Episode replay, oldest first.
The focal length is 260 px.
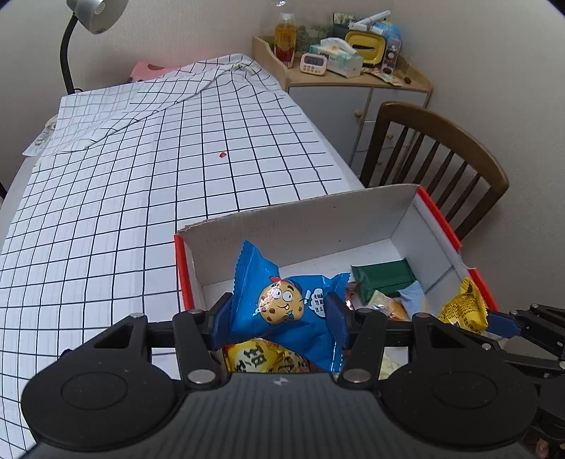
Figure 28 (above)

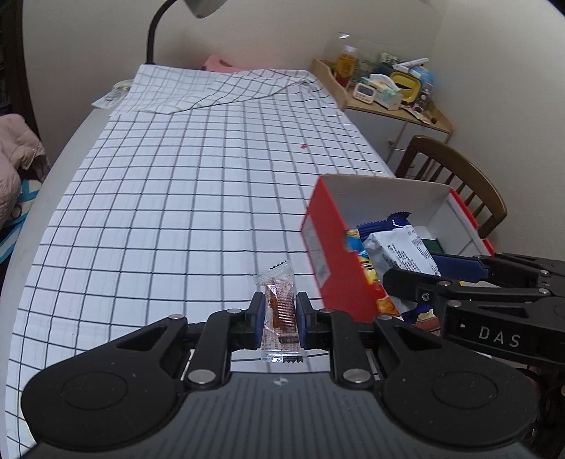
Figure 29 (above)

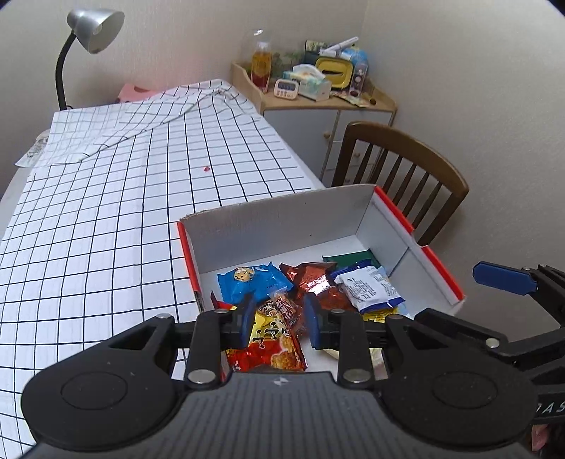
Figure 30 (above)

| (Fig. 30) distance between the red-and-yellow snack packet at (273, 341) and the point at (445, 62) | 102.3 centimetres |
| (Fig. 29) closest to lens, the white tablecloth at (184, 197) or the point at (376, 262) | The point at (376, 262) |
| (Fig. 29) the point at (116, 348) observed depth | 6.3 centimetres |
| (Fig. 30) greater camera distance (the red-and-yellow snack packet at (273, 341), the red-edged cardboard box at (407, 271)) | The red-edged cardboard box |
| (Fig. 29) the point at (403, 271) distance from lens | 14.9 centimetres |
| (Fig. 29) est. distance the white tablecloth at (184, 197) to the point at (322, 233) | 23.4 centimetres |
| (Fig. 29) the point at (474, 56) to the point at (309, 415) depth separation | 66.5 centimetres |
